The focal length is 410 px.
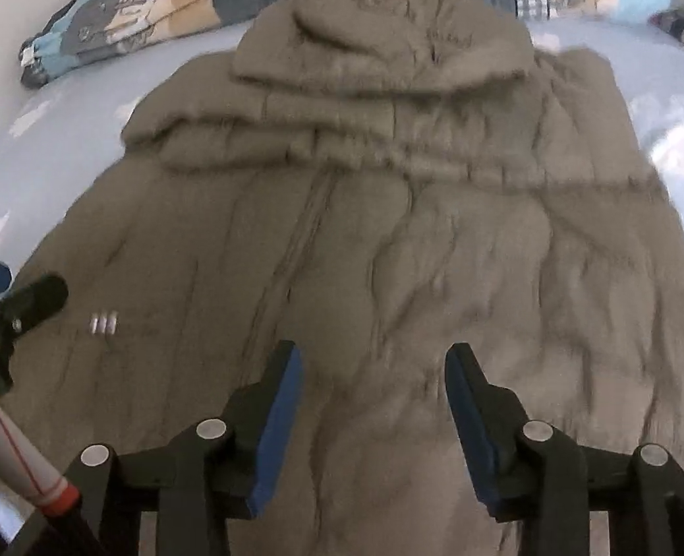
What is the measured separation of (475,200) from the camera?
0.254 metres

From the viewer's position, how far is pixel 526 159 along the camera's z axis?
0.257 metres

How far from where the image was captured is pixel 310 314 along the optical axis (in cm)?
22.4

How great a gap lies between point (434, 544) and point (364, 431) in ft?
0.210

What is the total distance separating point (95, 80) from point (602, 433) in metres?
0.942

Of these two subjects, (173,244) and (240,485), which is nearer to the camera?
(240,485)

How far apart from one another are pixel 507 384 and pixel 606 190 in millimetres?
173

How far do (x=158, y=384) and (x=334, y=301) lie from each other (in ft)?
0.380

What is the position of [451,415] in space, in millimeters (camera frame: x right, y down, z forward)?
(50, 65, 179)

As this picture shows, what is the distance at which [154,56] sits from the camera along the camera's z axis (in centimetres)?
65.0

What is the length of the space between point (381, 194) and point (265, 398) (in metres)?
0.204

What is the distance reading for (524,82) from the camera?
10.89 inches

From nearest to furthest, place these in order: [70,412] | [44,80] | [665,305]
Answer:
[665,305] → [70,412] → [44,80]

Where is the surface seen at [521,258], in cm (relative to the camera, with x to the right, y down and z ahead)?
(10.5, -1.1, 22.2)

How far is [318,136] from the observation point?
29.5 cm

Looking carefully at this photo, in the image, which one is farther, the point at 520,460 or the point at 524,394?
the point at 524,394

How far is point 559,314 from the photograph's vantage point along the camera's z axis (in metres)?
0.195

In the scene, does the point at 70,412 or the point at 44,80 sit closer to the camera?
the point at 70,412

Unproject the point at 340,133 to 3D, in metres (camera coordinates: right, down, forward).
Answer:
(-0.002, -0.107, 0.289)

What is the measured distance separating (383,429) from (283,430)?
0.104m

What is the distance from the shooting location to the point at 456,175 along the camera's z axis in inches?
10.68

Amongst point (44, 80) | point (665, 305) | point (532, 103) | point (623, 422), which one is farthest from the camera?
point (44, 80)

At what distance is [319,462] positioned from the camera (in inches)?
7.02
